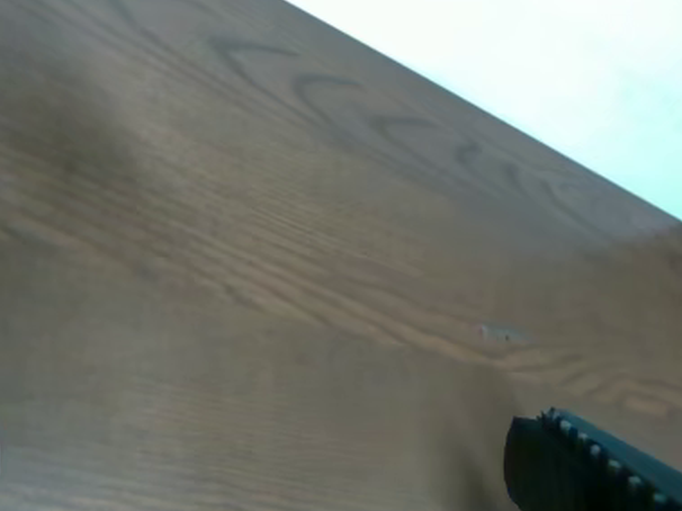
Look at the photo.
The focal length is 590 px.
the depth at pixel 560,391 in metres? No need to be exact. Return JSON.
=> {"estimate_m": 0.72}
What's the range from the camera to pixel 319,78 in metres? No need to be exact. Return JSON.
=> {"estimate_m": 0.62}
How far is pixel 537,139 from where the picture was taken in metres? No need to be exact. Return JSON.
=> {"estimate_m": 0.86}
